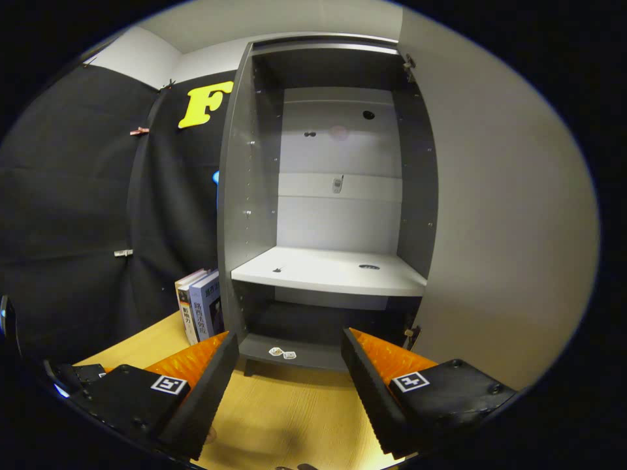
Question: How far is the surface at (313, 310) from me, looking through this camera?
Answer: 56.4 cm

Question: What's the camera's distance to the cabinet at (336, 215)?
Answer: 54.4 cm

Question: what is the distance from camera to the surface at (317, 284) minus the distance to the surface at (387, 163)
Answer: -18.9 cm

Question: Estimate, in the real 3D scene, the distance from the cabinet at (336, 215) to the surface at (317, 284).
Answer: 26.7 cm

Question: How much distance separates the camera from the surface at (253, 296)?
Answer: 44.3 cm

